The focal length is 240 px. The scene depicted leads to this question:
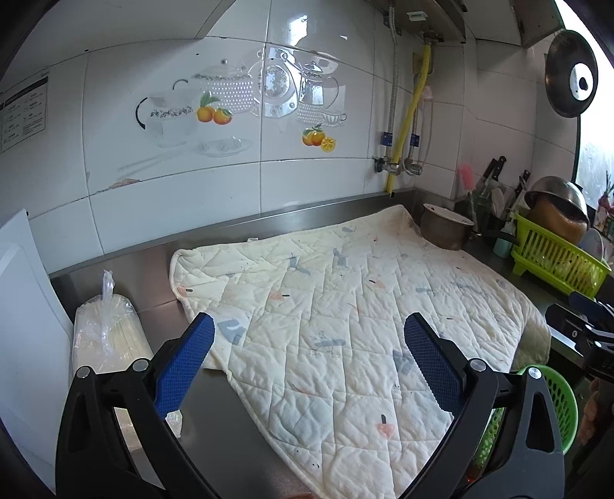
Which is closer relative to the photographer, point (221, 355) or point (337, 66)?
point (221, 355)

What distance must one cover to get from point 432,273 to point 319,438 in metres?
0.451

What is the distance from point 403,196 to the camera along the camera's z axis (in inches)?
30.79

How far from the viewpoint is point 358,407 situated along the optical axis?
23.8cm

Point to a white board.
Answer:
(23, 307)

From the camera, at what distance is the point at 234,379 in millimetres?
265

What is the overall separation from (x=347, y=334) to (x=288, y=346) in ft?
0.310

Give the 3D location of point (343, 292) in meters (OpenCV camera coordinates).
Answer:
(0.066, 0.086, 0.447)

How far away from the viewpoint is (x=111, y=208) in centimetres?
28.1

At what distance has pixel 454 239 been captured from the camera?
615 millimetres

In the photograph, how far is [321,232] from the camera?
572 millimetres

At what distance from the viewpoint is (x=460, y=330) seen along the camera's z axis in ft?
1.136

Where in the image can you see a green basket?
(557, 403)

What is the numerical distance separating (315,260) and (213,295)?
24.2 cm

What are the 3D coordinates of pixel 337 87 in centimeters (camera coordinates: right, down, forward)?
(6.7, -37.6, 45.9)

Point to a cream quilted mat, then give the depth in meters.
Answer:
(345, 307), 0.409 meters

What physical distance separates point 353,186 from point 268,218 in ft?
0.929

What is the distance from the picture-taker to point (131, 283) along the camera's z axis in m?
0.329

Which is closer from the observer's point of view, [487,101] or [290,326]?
[290,326]

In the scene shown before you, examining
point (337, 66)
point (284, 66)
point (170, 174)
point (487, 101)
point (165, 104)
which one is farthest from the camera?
point (487, 101)
